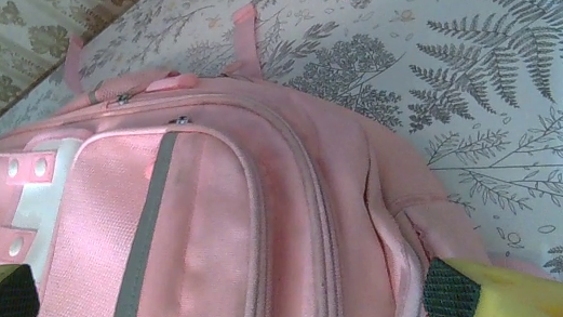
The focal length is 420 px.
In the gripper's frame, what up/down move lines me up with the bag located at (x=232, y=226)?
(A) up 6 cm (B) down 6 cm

(B) down 6 cm

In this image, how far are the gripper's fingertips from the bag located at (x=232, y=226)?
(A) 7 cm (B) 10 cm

(B) 10 cm

